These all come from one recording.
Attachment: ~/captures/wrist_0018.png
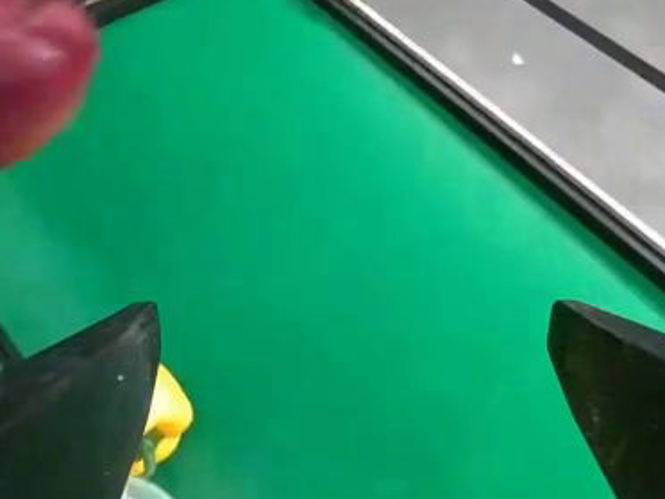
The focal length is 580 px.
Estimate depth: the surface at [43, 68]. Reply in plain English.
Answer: It's about 18.8 cm away.
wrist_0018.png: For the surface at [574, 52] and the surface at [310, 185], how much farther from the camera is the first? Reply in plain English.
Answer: 133.6 cm, approximately.
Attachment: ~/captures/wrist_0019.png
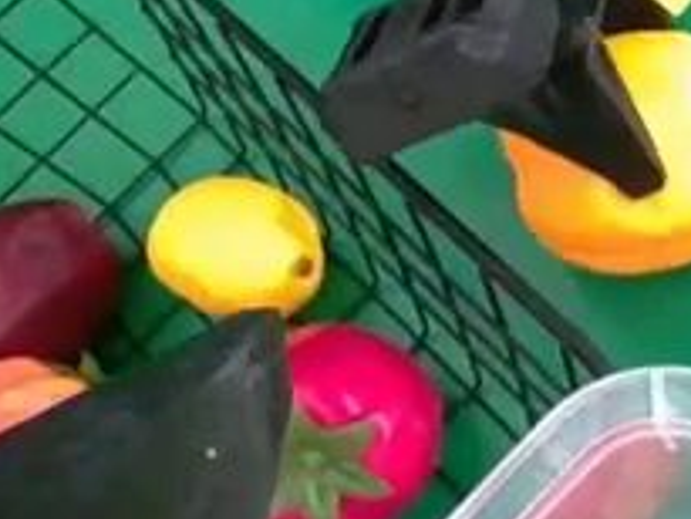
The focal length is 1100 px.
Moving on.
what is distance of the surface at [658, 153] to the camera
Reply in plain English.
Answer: I'd say 29.5 cm.
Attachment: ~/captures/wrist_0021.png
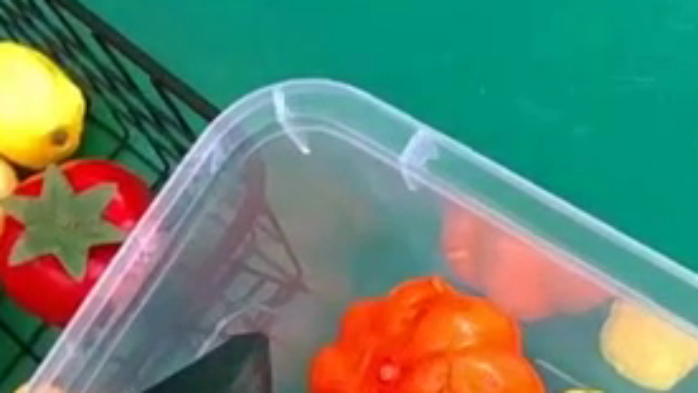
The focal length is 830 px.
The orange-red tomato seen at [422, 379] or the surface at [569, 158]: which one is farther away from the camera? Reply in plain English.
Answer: The surface at [569, 158] lies farther out.
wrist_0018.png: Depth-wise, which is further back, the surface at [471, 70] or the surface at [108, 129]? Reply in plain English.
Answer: I think the surface at [471, 70].
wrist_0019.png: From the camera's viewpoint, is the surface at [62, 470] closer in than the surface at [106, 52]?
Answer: yep
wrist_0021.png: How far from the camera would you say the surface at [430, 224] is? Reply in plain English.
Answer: Roughly 21.3 cm from the viewpoint.
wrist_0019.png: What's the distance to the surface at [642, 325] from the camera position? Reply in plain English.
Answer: Depth: 36.6 cm.
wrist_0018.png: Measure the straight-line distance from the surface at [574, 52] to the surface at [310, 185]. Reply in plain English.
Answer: Somewhere around 165.6 cm.
